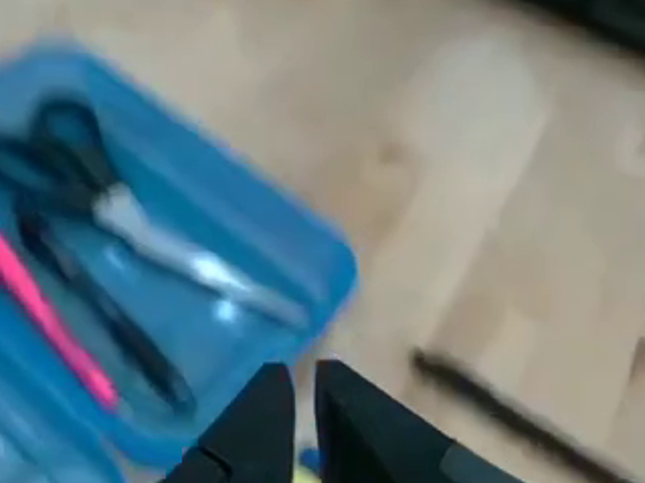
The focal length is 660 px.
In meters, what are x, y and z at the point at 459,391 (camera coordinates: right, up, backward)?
(0.066, -0.074, -0.329)

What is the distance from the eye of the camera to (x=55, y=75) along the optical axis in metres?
0.348

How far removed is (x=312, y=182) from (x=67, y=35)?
0.190 m

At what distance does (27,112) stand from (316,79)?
19.1cm

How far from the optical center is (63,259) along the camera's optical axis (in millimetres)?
306

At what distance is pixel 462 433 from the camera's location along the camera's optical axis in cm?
31.5

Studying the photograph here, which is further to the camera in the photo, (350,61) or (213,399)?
(350,61)

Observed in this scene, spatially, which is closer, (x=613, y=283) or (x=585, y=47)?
(x=613, y=283)

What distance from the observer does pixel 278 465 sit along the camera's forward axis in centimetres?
6.9

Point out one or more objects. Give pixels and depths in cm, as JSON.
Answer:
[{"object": "pink pen", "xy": [31, 292], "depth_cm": 28.6}, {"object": "black pen", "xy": [104, 308], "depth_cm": 29.8}]

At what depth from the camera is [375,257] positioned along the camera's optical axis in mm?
367

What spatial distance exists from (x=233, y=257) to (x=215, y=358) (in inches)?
2.33

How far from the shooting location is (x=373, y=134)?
430mm

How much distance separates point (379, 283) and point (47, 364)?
0.175m

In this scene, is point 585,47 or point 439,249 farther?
point 585,47

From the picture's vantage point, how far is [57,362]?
0.267 metres

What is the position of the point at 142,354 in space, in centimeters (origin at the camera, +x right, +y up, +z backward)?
(-8.2, -5.2, -28.9)

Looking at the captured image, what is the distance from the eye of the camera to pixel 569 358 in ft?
1.183
